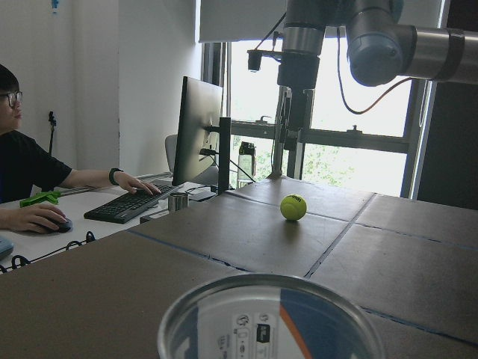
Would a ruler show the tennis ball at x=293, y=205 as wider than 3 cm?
yes

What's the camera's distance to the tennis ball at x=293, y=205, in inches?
approximately 33.8 in

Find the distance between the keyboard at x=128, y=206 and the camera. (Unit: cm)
approximately 118.5 cm

